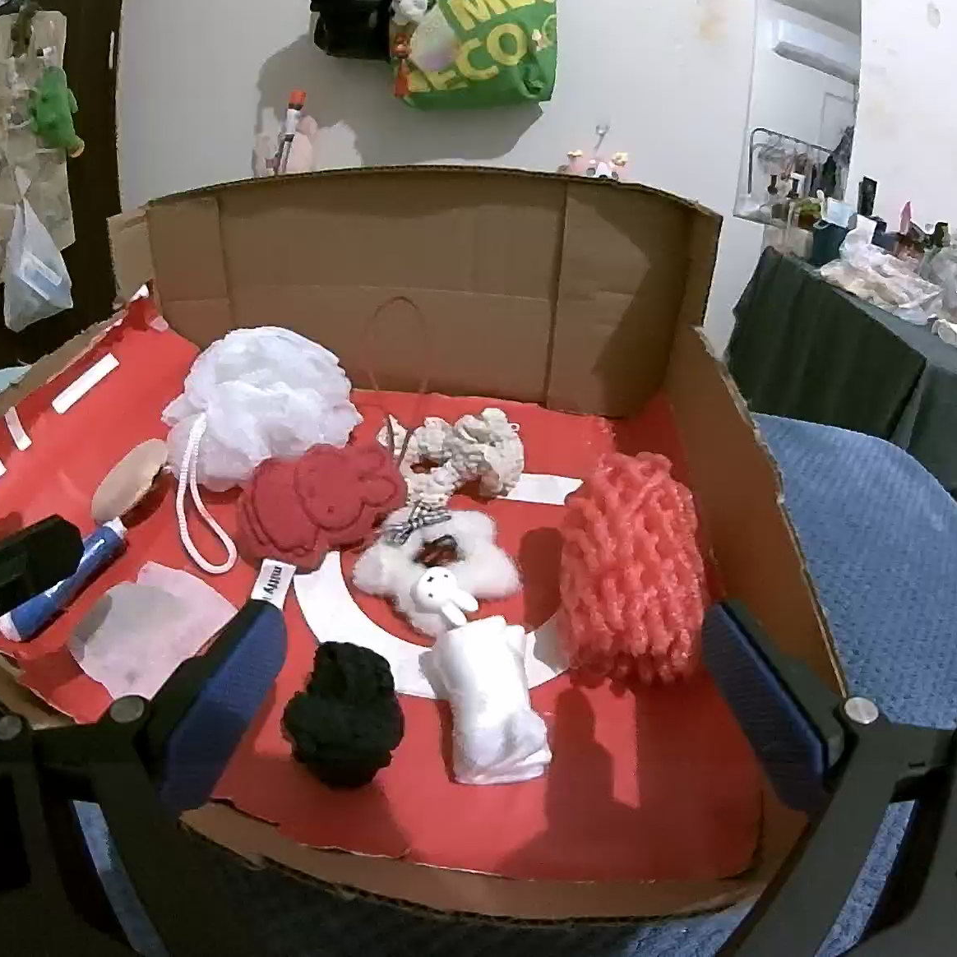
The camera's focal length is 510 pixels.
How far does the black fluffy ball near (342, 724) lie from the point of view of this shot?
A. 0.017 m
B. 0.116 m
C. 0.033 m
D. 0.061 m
B
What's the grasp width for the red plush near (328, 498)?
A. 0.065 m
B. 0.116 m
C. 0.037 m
C
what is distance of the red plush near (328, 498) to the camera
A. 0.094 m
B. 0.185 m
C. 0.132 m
B
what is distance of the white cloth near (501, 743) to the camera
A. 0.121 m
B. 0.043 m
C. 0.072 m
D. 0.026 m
A
